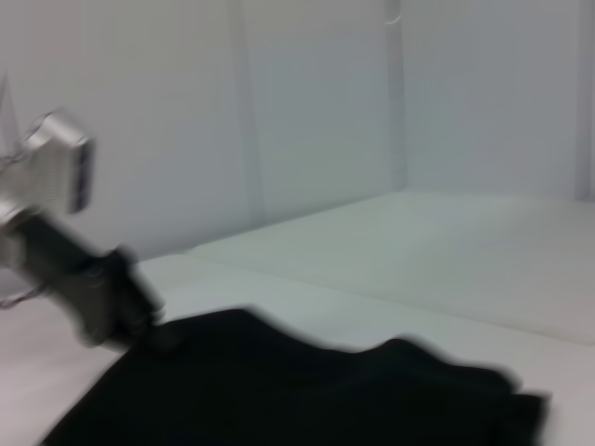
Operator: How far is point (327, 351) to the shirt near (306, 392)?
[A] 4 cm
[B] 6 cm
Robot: B
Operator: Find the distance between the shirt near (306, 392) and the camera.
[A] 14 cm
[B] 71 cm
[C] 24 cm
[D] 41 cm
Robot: D
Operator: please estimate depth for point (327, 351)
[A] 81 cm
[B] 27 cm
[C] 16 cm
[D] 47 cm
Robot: D
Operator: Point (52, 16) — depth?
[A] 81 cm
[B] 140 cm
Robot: A
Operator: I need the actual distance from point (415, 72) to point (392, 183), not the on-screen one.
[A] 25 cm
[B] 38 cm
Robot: A
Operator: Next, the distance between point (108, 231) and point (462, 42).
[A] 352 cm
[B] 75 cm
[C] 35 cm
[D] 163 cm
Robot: B
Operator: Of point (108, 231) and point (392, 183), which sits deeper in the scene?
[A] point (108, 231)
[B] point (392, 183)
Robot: B
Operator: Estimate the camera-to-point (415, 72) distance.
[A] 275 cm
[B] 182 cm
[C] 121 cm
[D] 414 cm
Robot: C
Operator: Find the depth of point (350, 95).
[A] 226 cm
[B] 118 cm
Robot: B
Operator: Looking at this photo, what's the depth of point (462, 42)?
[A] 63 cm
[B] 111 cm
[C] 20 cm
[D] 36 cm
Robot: B
